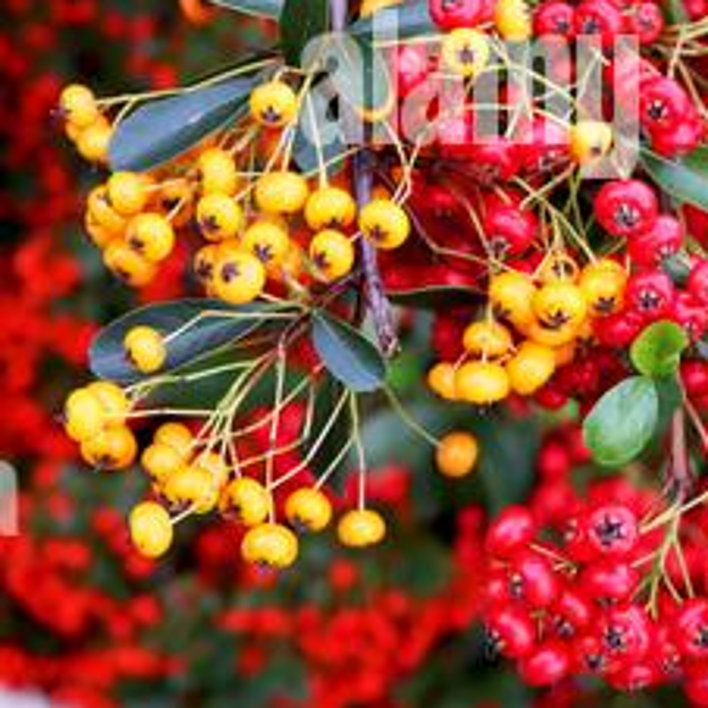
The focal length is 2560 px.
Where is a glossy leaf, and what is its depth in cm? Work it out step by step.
Position in the image: (180, 333)
Endpoints: (89, 355), (283, 311)
Span in the image = √((283 - 89)² + (355 - 311)²) = 199 px
True span ≈ 3.0 cm
Distance from the camera = focal length · true span / span in the image = 2560 · 3.0 / 199 = 38.6 cm
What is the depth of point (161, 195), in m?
0.40
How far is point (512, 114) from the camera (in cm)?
38.6
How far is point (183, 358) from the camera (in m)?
0.39
